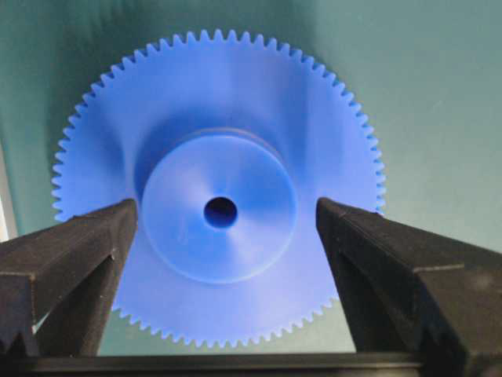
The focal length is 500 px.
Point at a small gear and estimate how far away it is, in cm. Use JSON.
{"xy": [220, 213], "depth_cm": 18.4}
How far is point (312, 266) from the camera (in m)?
0.19
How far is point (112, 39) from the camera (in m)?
0.18
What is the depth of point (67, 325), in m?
0.13
